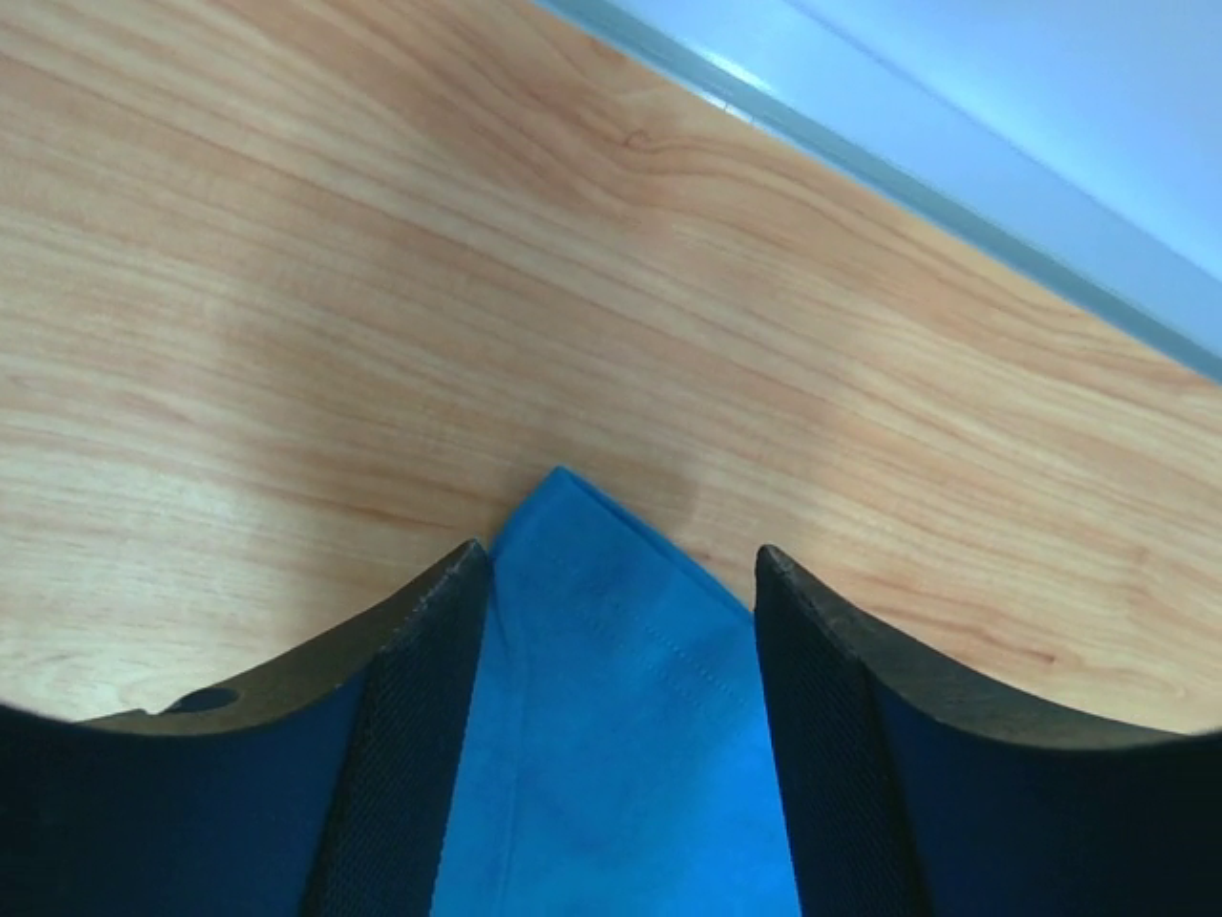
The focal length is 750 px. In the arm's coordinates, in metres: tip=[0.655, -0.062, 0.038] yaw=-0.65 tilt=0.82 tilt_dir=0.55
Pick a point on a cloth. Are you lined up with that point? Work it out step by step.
Cloth: at (617, 788)
Spot straight below the gripper: (595, 551)
Error right in the image ≈ 0.007 m
Error up in the image ≈ -0.057 m
Image right, in the arm's axes = (cos(yaw), sin(yaw)) = (cos(-0.65), sin(-0.65)) = (0.796, -0.605)
Image up, in the arm's axes = (-sin(yaw), cos(yaw)) = (0.605, 0.796)
Move = error right * image right + error up * image up = 0.007 * (0.796, -0.605) + (-0.057) * (0.605, 0.796) = (-0.029, -0.050) m
New position = tip + move = (0.655, -0.062) + (-0.029, -0.050) = (0.626, -0.112) m
Length of the move = sqrt((-0.029)^2 + (-0.050)^2) = 0.058 m
Lined up (within 0.02 m)? 0.058 >= 0.02, so no
